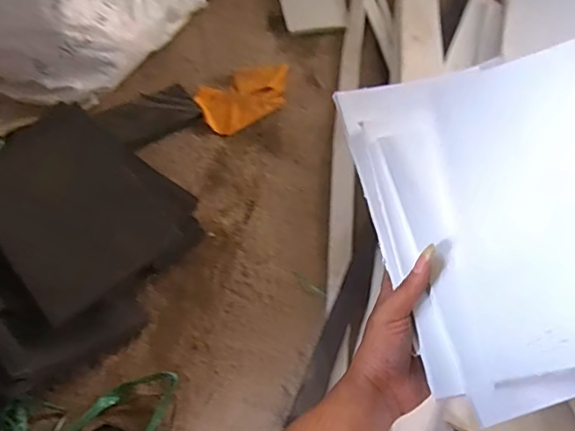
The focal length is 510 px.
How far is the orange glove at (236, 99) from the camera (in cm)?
105.2
